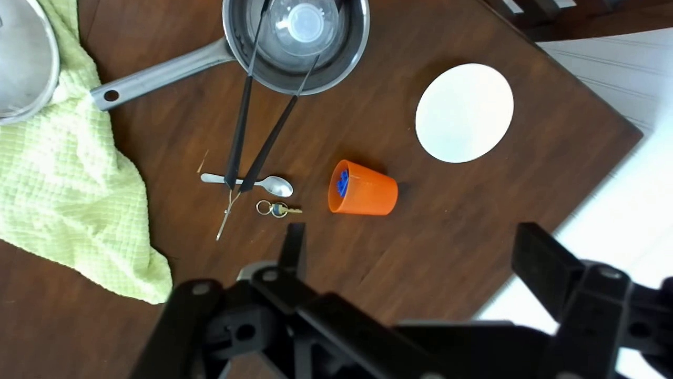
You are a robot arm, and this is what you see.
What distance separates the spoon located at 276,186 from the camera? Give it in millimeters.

568 mm

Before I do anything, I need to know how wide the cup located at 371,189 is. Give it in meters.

0.067 m

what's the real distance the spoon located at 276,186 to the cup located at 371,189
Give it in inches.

5.6 in

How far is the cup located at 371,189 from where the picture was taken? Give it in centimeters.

52.9 cm

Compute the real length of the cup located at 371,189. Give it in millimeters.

103 mm

